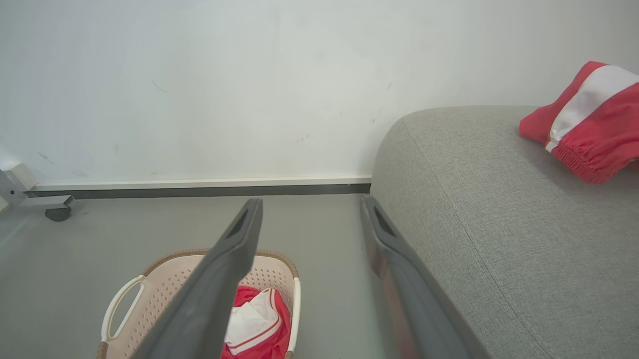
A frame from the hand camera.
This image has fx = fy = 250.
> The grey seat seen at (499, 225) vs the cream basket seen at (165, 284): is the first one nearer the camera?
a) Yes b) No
a)
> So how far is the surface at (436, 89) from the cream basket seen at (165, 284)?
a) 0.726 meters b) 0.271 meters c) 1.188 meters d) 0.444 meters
a)
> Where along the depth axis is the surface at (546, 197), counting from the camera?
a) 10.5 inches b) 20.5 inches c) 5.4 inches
a)
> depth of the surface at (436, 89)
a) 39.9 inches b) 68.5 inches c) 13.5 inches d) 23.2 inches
d)
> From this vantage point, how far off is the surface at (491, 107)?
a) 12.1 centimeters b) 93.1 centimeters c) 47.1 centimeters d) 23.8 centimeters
c)
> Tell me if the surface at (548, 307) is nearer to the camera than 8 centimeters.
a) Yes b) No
b)
